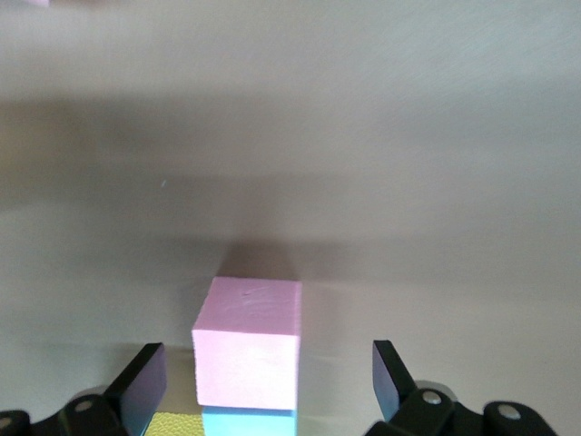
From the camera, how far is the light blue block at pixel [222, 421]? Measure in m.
0.223 m.
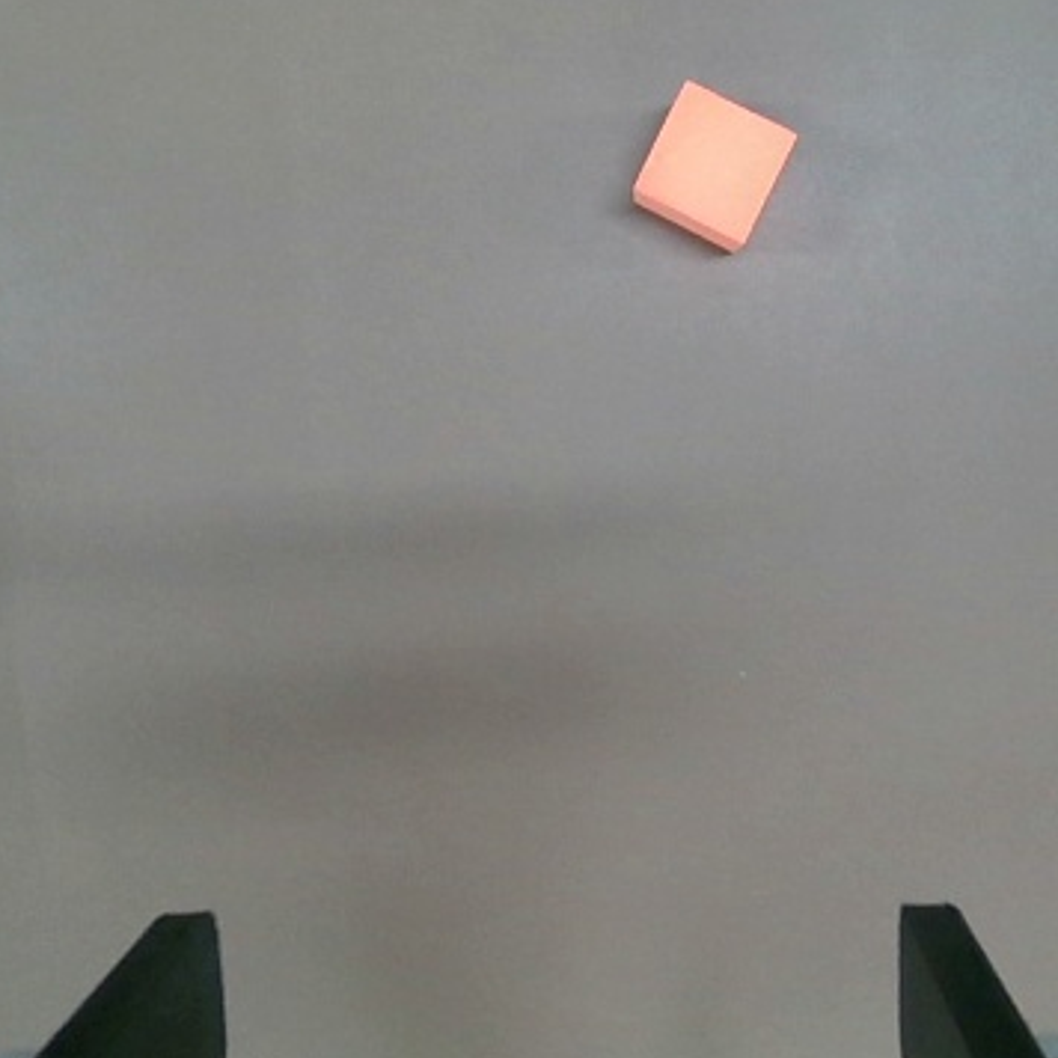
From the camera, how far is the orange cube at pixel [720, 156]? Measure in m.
0.566 m.
